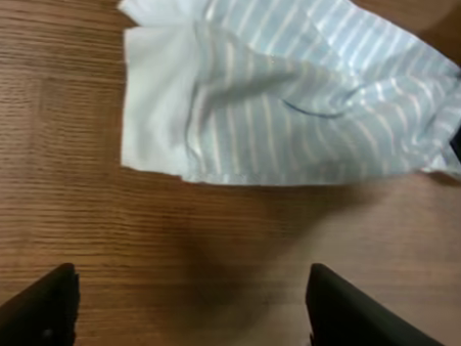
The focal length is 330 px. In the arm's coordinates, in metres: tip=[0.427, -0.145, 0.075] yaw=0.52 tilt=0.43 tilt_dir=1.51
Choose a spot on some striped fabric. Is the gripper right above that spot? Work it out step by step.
Striped fabric: at (330, 101)
Where the gripper would land: (154, 209)
Offset right in the image ≈ 0.102 m
Offset up in the image ≈ 0.059 m
Image right, in the arm's axes = (cos(yaw), sin(yaw)) = (cos(0.52), sin(0.52)) = (0.868, 0.497)
Image up, in the arm's axes = (-sin(yaw), cos(yaw)) = (-0.497, 0.868)
Move = offset right × image right + offset up × image up = 0.102 × (0.868, 0.497) + 0.059 × (-0.497, 0.868) = (0.059, 0.102) m
New position = tip + move = (0.427, -0.145) + (0.059, 0.102) = (0.486, -0.043) m
Length of the move = √(0.059² + 0.102²) = 0.118 m
Lined up (within 0.02 m)? 0.118 ≥ 0.02, so no
